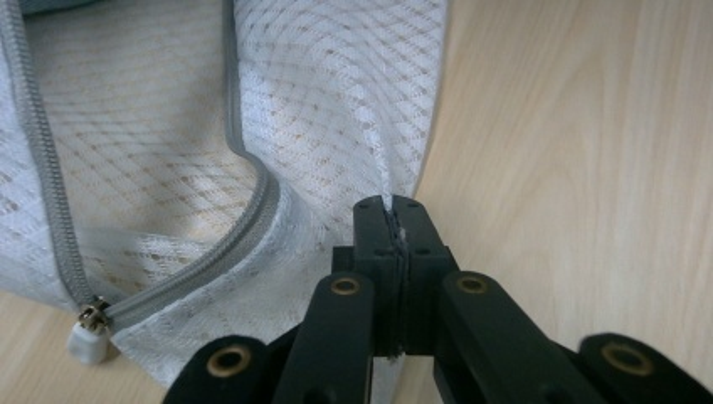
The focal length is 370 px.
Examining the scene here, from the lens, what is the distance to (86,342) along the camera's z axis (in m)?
0.083

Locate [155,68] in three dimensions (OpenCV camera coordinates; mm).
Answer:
(-77, -51, 139)

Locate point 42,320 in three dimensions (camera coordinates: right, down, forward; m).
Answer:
(-0.095, 0.037, 0.110)

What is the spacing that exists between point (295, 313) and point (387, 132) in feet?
0.178

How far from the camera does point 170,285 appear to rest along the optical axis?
8.6 cm

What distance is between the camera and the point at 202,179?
4.02 inches

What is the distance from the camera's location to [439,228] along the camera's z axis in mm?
112

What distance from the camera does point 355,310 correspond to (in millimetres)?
61

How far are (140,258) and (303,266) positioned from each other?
0.140ft

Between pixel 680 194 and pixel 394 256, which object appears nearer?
pixel 394 256

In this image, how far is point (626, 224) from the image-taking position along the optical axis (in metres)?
0.113

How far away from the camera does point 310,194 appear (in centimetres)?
10.1

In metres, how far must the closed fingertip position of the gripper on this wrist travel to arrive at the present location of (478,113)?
0.049

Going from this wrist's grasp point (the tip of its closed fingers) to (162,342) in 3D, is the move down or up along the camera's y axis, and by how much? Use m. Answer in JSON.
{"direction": "down", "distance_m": 0.027}

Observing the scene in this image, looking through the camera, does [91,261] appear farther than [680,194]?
No

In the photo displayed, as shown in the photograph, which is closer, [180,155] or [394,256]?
[394,256]

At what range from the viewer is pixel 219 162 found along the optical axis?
0.104m

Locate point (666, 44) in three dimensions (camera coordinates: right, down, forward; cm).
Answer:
(11.2, -5.6, 13.0)

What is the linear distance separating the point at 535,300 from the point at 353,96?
3.13 inches

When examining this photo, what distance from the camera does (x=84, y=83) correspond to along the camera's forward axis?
0.141 metres

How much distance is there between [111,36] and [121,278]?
0.343 feet

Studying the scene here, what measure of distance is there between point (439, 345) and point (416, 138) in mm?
56

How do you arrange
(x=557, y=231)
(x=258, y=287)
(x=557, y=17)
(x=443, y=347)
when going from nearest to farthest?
(x=443, y=347), (x=258, y=287), (x=557, y=231), (x=557, y=17)

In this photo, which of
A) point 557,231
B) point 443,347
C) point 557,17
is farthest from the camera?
point 557,17

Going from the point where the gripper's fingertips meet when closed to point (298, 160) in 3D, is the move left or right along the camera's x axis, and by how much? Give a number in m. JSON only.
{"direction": "left", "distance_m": 0.027}

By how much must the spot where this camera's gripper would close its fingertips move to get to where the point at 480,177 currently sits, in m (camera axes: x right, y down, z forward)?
(0.029, -0.014, 0.004)
